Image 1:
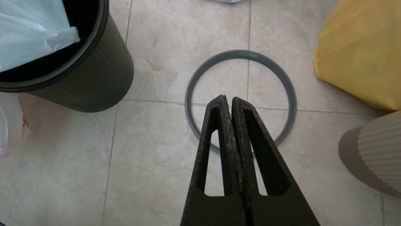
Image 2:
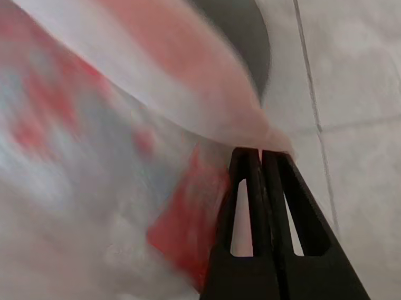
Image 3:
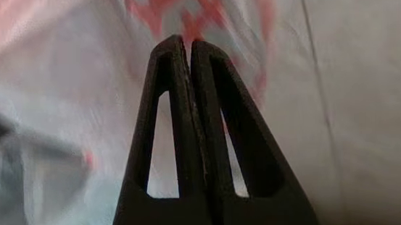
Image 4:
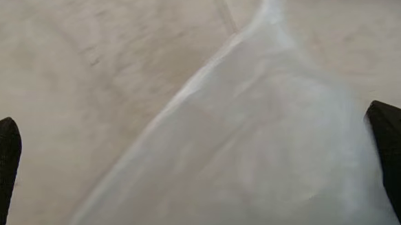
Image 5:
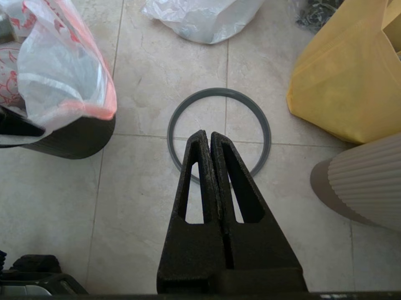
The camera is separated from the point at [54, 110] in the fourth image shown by 35 centimeters.
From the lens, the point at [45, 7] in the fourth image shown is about 36 centimeters away.
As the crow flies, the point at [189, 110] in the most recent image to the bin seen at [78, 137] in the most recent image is 28 centimeters.
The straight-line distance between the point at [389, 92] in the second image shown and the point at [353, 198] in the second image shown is 13 centimeters.
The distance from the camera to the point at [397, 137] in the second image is 33 centimeters.
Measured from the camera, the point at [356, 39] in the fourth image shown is 41 centimeters away.
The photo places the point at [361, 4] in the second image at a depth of 28 centimeters.
